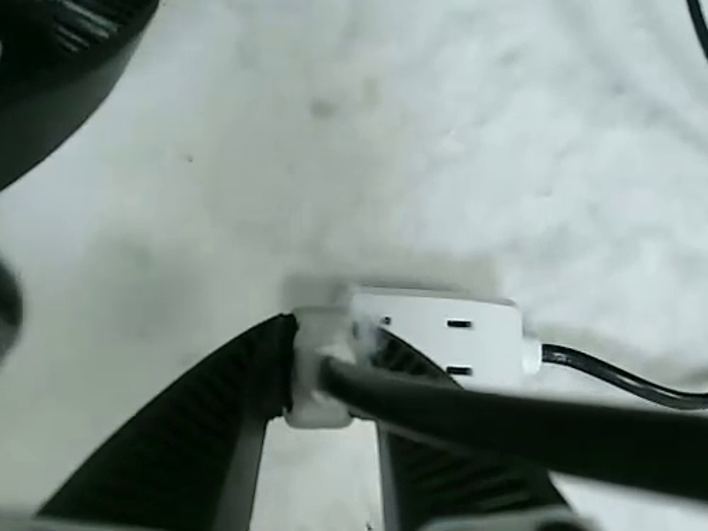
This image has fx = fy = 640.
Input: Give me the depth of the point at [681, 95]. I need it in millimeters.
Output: 202 millimeters
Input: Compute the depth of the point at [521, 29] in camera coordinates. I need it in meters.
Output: 0.202 meters
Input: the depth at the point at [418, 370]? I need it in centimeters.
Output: 12.0 centimeters
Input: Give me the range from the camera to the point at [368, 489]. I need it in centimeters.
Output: 17.5 centimeters
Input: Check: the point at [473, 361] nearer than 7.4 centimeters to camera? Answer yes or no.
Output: No
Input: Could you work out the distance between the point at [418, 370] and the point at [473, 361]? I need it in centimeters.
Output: 5.5 centimeters
